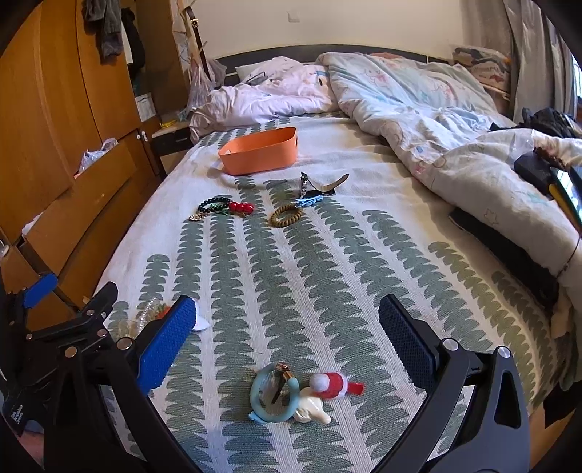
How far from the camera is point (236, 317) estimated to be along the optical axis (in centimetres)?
25.7

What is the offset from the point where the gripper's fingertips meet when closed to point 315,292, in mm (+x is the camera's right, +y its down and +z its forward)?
(32, 32, 125)

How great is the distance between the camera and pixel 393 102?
0.846 metres

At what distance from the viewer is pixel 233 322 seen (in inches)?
9.96

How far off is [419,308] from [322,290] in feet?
0.385

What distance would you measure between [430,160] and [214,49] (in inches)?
69.54

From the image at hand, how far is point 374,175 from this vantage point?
1.466 feet

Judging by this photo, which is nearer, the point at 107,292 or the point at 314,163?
the point at 107,292

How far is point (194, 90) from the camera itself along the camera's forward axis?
1.125 metres

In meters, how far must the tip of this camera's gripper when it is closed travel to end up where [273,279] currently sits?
0.162

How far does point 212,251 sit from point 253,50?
1694mm

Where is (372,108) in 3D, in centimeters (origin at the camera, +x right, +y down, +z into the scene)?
(31.1, -45.6, 68.9)

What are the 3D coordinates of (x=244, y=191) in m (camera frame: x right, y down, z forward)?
(-0.093, -0.091, 0.482)

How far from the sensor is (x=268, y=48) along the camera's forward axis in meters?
1.268

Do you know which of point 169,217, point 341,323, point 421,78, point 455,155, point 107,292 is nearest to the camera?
point 107,292

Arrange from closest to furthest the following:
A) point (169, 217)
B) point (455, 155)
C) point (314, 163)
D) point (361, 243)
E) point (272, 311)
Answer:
point (272, 311) → point (361, 243) → point (455, 155) → point (169, 217) → point (314, 163)

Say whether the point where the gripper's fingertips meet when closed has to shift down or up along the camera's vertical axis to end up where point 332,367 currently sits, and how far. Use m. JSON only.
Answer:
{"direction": "down", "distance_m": 0.096}

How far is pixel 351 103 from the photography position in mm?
782

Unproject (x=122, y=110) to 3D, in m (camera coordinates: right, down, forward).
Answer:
(-1.101, -0.816, 1.028)

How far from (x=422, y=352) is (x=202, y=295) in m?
0.282

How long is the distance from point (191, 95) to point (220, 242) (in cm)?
128.1

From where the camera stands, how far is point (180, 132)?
4.455 feet

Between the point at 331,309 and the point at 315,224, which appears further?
the point at 315,224

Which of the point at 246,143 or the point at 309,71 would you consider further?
the point at 309,71

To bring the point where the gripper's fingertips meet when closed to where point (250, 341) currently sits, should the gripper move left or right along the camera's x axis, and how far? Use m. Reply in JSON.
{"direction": "left", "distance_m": 0.043}

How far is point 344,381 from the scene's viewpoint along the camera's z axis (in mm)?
166

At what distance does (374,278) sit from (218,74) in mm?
1560
